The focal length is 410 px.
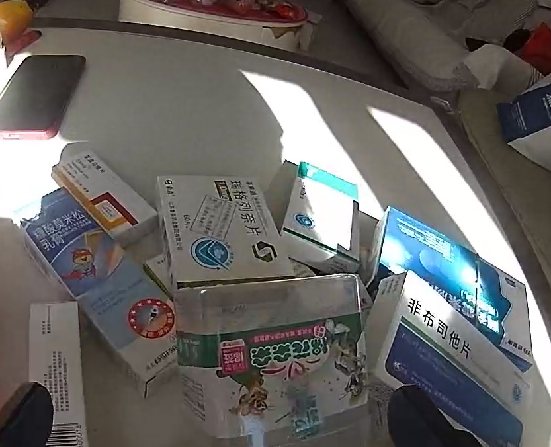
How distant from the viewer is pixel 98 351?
0.202 meters

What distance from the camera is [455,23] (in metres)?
2.350

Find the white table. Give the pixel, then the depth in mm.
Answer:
(174, 110), 393 mm

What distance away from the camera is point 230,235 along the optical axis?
248 millimetres

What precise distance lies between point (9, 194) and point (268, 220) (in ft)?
0.637

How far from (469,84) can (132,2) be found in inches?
49.77

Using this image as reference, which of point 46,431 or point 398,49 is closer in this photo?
point 46,431

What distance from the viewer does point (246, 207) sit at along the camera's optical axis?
0.271 metres

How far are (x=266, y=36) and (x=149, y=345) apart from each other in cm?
141.7

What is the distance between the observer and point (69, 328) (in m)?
0.173

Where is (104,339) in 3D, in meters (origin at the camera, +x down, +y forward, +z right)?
(0.059, 0.189, -0.087)

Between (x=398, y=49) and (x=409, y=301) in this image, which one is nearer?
(x=409, y=301)

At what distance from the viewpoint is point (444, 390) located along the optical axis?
0.179 metres

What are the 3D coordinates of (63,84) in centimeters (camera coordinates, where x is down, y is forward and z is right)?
(-15.1, 36.4, -21.3)

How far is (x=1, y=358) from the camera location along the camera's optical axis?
17.7 cm

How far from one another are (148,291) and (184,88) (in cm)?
29.2

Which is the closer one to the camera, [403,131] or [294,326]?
[294,326]

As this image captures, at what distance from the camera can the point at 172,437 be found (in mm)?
184

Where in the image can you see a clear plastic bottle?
(273, 361)
